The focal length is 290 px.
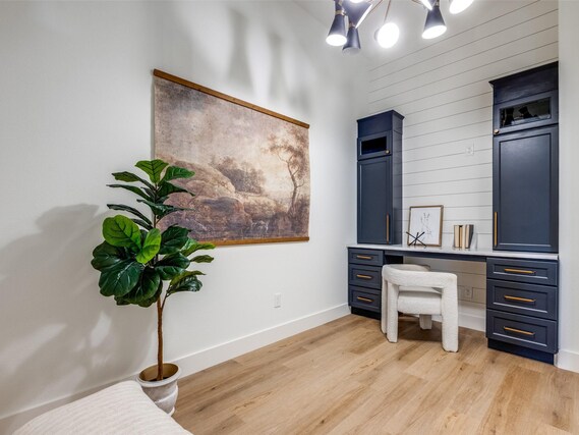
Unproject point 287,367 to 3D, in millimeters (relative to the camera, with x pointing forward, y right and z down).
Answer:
(2273, -21, 1164)

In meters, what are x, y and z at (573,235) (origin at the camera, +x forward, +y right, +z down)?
(2.33, 2.16, 0.14)

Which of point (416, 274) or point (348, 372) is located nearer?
point (348, 372)

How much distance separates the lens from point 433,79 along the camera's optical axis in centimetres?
351

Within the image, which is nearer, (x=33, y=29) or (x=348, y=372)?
(x=33, y=29)

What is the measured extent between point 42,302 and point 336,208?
2.80 metres

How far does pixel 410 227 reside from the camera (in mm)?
3592

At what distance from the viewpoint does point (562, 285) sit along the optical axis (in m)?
2.37

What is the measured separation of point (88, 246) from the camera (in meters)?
1.69

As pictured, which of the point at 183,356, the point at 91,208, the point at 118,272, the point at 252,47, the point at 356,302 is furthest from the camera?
the point at 356,302

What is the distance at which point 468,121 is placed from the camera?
3252 millimetres

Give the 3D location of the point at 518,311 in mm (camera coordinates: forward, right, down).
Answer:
(2495, 1878, 772)

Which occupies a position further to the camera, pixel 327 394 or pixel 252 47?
pixel 252 47

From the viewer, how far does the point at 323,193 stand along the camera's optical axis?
3337 millimetres

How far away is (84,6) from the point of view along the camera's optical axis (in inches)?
66.3

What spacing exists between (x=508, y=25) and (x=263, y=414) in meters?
4.10

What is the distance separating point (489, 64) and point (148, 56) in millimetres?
3324

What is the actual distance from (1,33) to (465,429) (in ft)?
10.5

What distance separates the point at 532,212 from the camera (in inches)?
102

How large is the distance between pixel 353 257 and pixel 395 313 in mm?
926

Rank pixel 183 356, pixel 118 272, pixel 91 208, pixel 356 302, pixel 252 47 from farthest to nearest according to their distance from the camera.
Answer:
pixel 356 302, pixel 252 47, pixel 183 356, pixel 91 208, pixel 118 272

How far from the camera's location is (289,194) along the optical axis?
2901 millimetres

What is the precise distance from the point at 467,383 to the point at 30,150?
10.1ft
